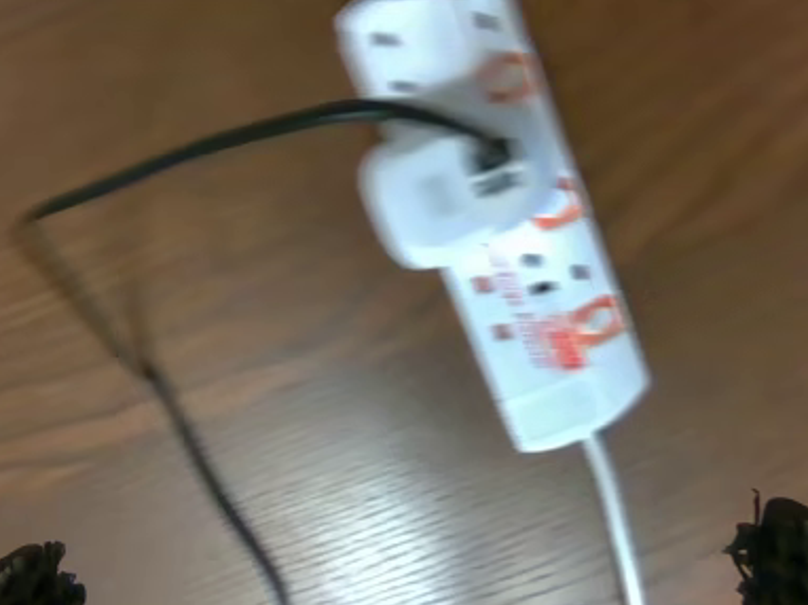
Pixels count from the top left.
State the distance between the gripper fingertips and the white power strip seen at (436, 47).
approximately 0.230 m
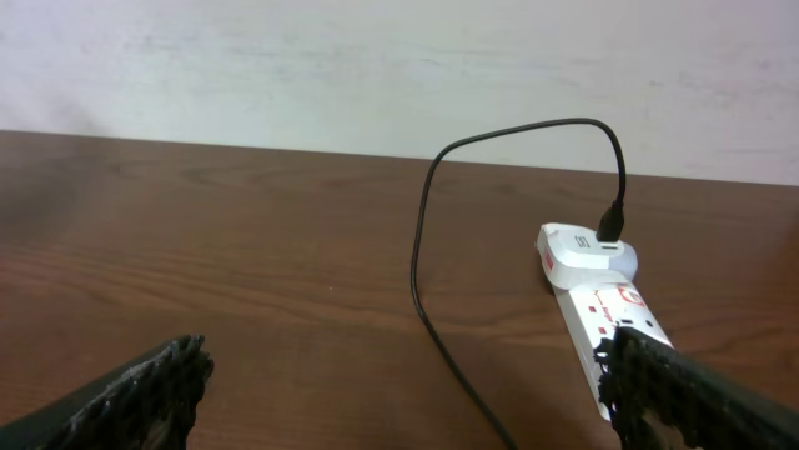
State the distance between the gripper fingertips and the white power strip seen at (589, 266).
approximately 0.272 m
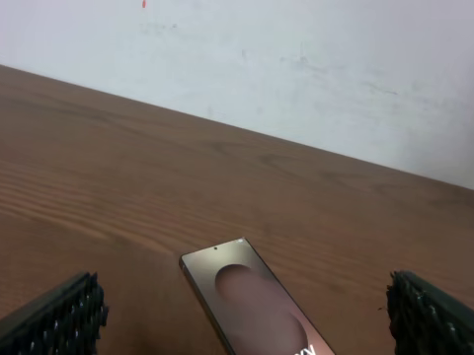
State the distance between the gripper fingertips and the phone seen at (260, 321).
approximately 0.191 m
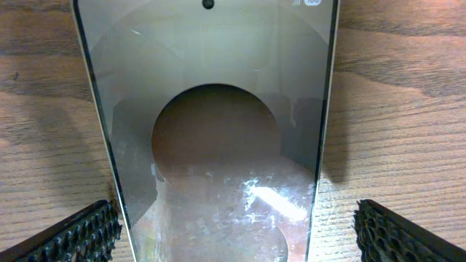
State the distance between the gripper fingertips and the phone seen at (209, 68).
approximately 0.058 m
